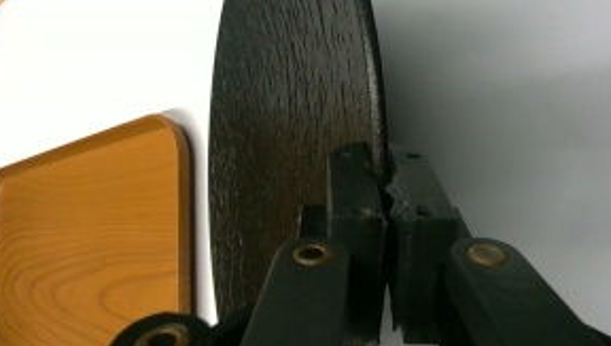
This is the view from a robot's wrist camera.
**For the spot at (389, 268) and the spot at (499, 213), which is farther from the camera?**
spot at (499, 213)

**camera to the spot at (491, 62) distance pls
In cm, please. Leave out the unit.**
17.3

**Distance from the spot at (499, 156) to the spot at (491, 62) in cm? Leave out the unit.**
3.7

**Which is farther from the spot the photo was taken from, the spot at (191, 279) or the spot at (499, 156)?**
spot at (191, 279)

